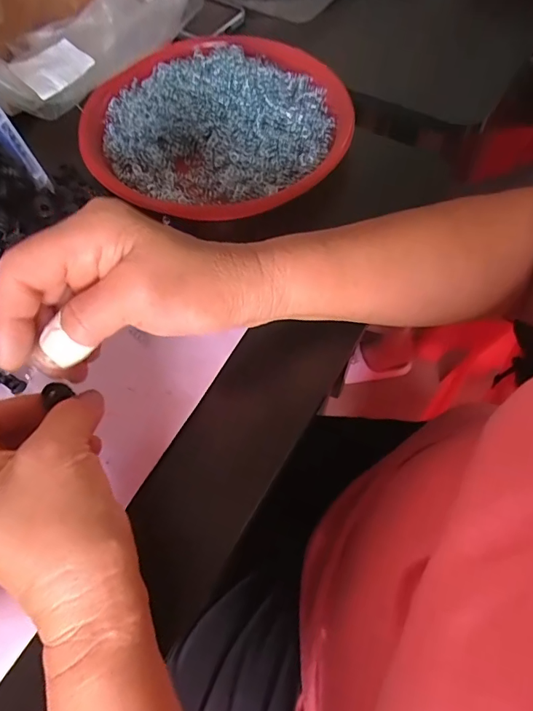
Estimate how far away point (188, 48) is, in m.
0.373
